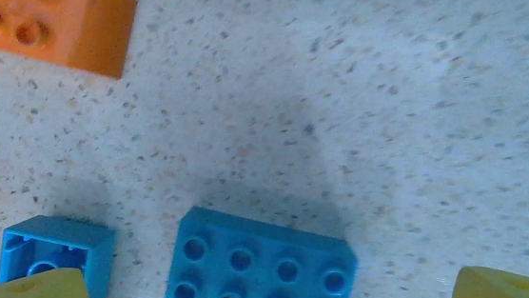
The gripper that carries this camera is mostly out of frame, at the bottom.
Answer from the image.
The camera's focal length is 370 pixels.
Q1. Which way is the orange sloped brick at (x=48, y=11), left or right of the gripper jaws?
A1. Left.

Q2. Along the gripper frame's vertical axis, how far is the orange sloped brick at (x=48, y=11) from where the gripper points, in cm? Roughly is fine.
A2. 6 centimeters up.

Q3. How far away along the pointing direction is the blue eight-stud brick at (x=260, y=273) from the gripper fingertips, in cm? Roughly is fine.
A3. Approximately 3 centimeters.

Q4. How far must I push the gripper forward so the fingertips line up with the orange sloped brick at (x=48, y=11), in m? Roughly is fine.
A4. Approximately 0.06 meters.

